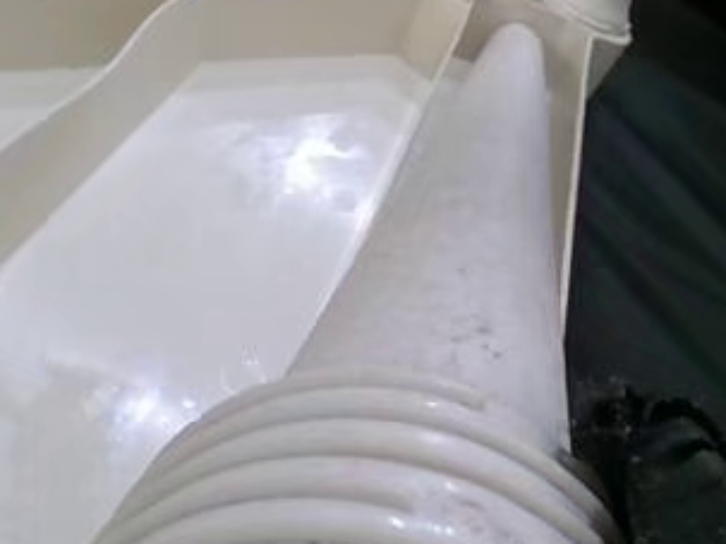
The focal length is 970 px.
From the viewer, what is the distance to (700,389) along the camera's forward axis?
302 mm

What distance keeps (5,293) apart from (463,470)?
14.8cm

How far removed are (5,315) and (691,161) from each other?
1.155ft

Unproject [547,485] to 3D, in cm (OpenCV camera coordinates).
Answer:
(1.5, 1.7, 7.4)

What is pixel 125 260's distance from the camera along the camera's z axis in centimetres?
21.7

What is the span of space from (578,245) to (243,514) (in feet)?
0.909

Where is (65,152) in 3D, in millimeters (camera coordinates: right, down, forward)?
(-63, -25, 224)

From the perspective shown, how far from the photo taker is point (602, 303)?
12.24 inches

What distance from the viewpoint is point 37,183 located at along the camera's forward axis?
0.213 m

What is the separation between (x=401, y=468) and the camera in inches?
2.77

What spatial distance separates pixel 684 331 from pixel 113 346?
0.673ft

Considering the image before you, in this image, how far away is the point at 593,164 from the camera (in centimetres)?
39.1

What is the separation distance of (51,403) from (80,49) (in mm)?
119

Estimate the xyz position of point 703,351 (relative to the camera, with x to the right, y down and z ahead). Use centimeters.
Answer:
(11.8, 2.7, 32.2)

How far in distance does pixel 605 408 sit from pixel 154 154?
0.180 meters

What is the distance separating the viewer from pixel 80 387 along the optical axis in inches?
7.33

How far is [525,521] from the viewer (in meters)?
0.069

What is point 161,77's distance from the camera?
0.265 metres
